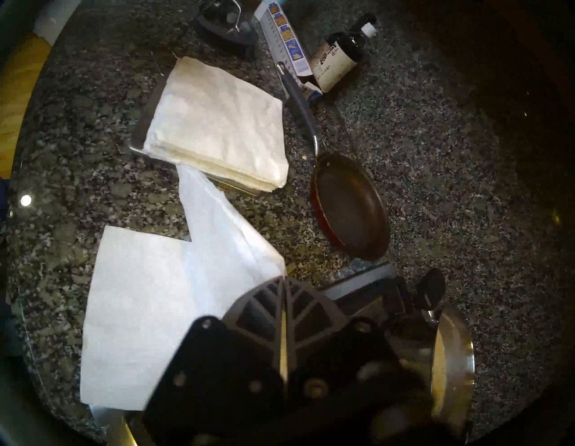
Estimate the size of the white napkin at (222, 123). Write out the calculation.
Real span ≈ 17.2 cm
Edge pixels: (158, 103), (283, 142)
Span in the image = √((283 − 158)² + (142 − 103)²) = 131 px
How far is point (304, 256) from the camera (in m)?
0.331
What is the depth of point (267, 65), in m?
0.463
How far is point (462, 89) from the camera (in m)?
0.345
